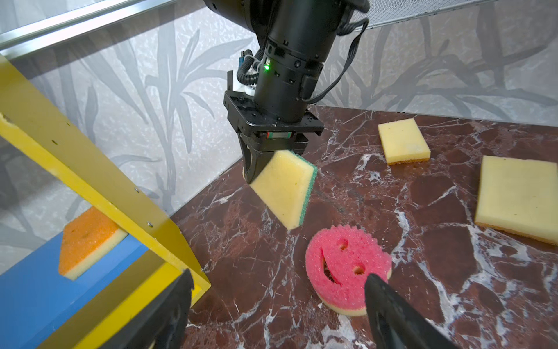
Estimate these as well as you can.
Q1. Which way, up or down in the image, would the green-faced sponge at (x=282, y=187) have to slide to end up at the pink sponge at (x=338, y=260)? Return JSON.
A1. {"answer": "down"}

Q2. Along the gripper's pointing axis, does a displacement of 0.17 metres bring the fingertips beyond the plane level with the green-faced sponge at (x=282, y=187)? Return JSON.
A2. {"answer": true}

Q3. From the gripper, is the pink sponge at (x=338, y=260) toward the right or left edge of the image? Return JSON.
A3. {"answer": "right"}

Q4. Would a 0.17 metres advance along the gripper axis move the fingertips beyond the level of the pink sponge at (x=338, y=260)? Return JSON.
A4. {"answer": true}

